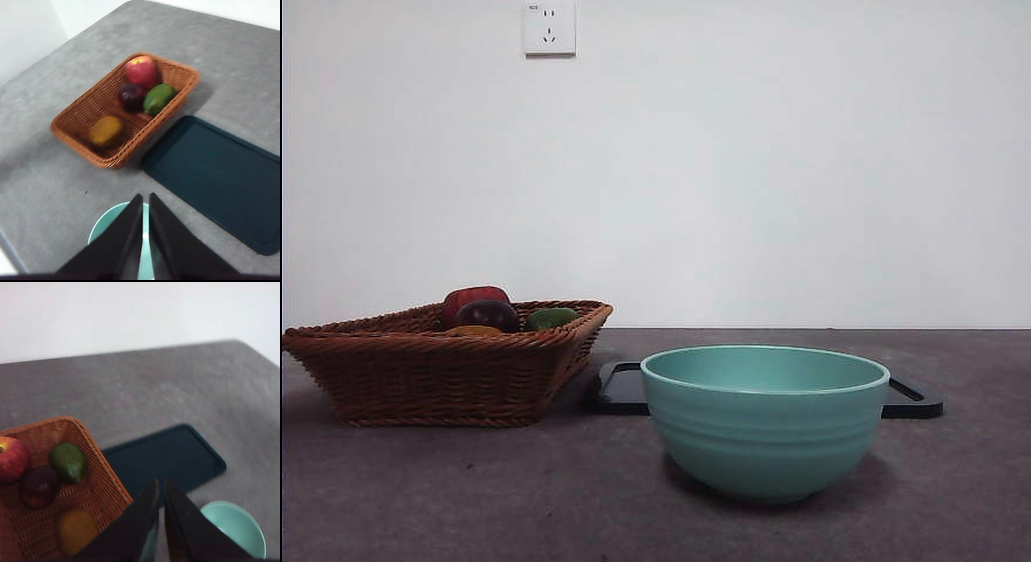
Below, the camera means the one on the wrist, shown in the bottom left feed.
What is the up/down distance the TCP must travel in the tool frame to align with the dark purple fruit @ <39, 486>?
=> 16.1 centimetres down
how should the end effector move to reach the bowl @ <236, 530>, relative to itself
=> 13.2 centimetres to the right, 27.5 centimetres down and 27.2 centimetres forward
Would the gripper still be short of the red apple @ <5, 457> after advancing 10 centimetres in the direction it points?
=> Yep
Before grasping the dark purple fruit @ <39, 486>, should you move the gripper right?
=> Nope
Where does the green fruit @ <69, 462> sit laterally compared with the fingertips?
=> 15.8 centimetres to the left
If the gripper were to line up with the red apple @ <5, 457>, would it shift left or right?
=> Left
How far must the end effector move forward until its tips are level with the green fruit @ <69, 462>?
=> 29.2 centimetres
